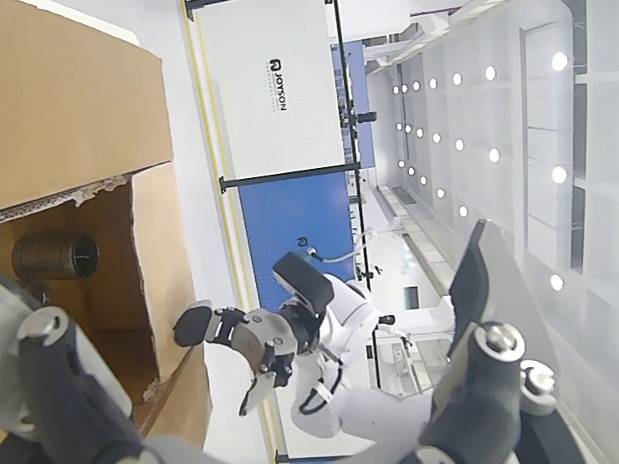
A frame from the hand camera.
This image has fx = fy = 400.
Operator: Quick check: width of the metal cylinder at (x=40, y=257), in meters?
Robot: 0.048 m
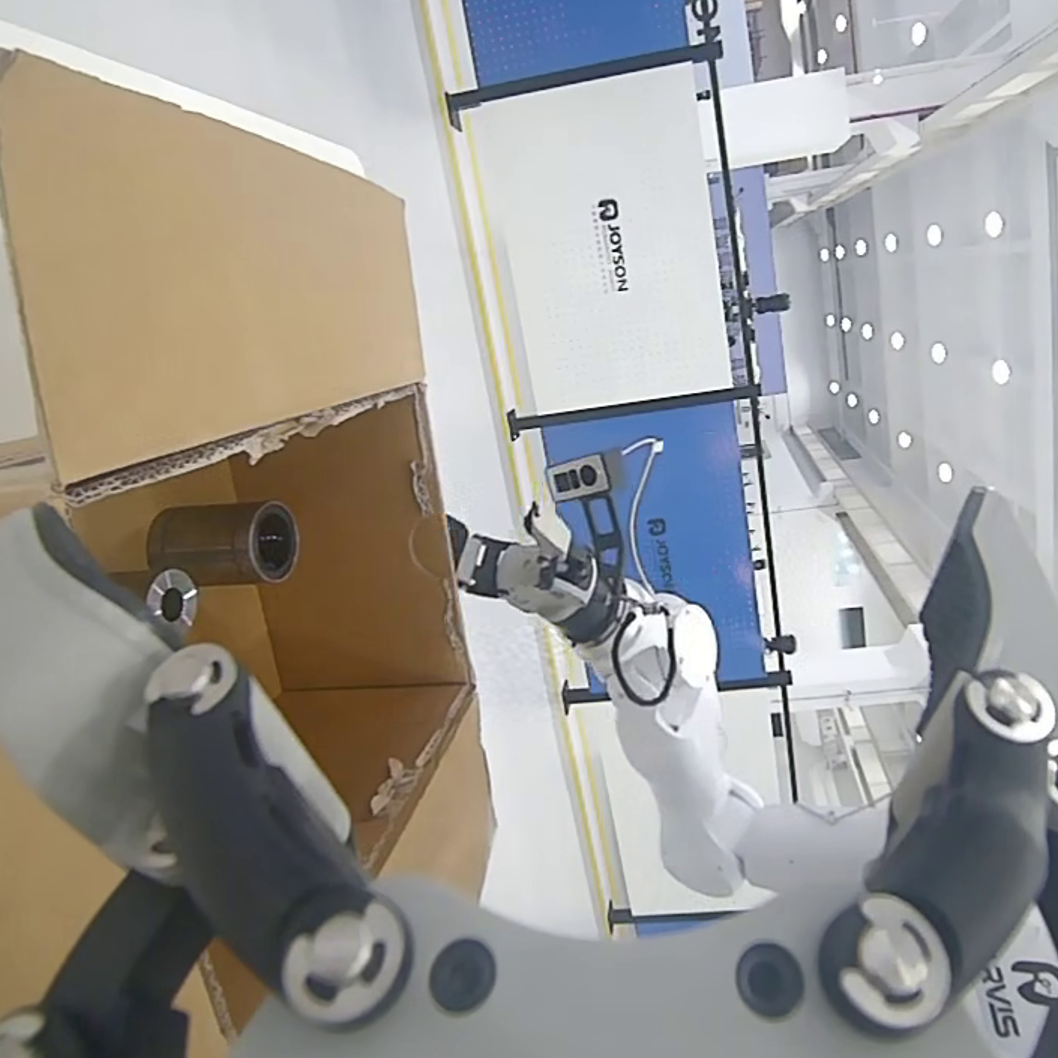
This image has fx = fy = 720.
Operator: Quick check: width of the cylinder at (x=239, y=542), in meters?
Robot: 0.048 m
